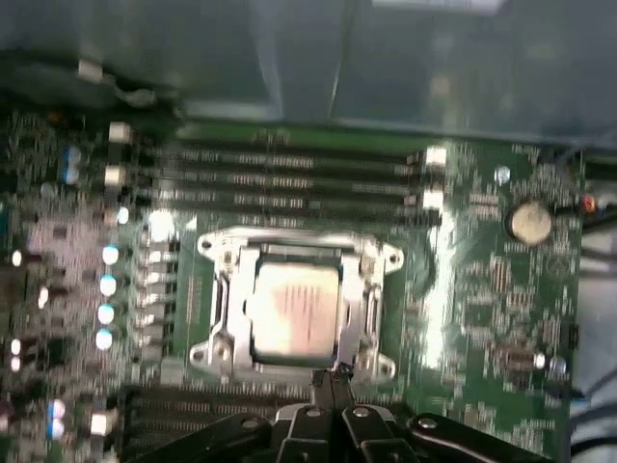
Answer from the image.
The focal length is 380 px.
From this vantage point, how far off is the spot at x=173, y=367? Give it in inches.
Depth: 7.6 inches.
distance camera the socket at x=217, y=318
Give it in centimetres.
Around 18.8 centimetres.
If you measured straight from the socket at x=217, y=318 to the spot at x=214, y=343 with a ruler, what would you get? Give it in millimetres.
Roughly 12 millimetres in a straight line.
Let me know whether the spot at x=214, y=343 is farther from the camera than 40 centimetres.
no
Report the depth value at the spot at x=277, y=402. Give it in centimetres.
That's 19.1 centimetres.
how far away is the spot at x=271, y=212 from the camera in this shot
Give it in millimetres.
I'd say 192 millimetres.
